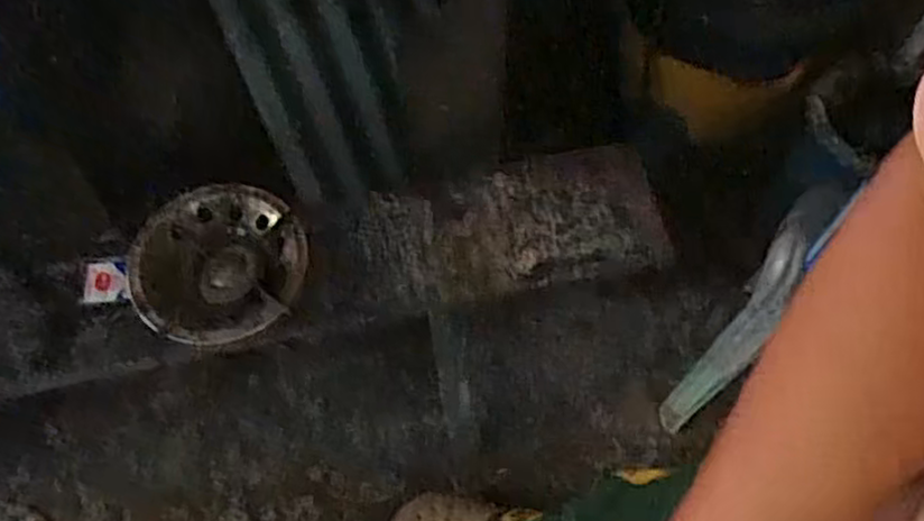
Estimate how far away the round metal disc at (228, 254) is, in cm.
103.5
